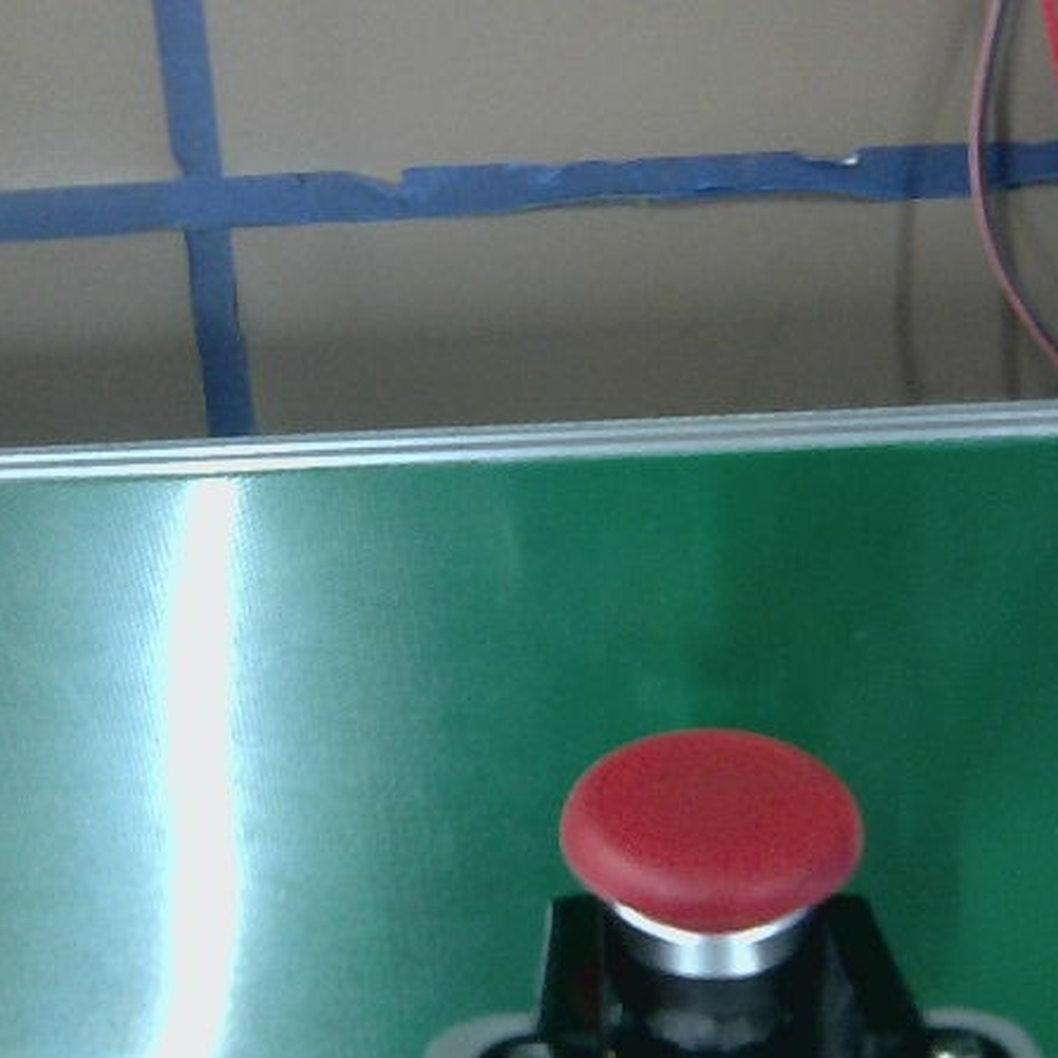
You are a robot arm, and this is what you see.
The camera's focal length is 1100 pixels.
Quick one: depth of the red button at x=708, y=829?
14.6cm
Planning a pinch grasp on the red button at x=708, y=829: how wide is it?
4.0cm
